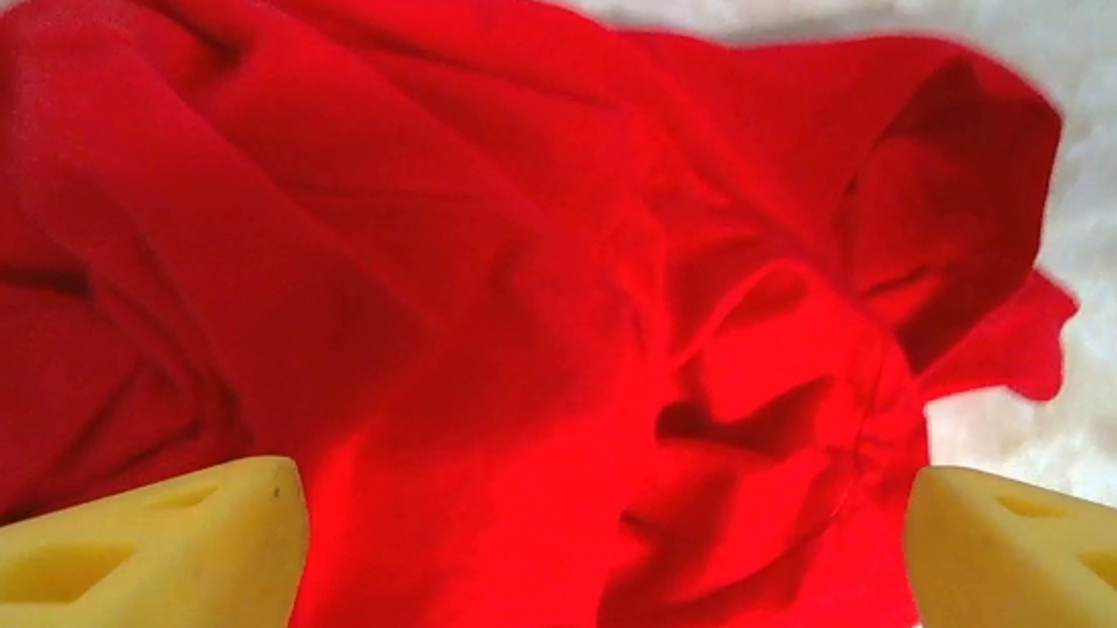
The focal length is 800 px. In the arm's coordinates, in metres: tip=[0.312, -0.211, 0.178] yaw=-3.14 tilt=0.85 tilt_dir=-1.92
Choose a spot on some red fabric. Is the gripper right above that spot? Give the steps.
Red fabric: pixel (562, 423)
Where the gripper would land: (469, 492)
Gap right in the picture ≈ 0.018 m
Gap up in the picture ≈ 0.014 m
Picture right, in the arm's axes = (cos(yaw), sin(yaw)) = (cos(-3.14), sin(-3.14)) = (-1.000, -0.002)
Picture up, in the arm's axes = (-sin(yaw), cos(yaw)) = (0.002, -1.000)
Move = gap right × picture right + gap up × picture up = 0.018 × (-1.000, -0.002) + 0.014 × (0.002, -1.000) = (-0.018, -0.014) m
Goal = tip + move = (0.312, -0.211) + (-0.018, -0.014) = (0.294, -0.225) m
Length of the move = √((-0.018)² + (-0.014)²) = 0.023 m
Lined up (within 0.02 m)? 0.023 ≥ 0.02, so no
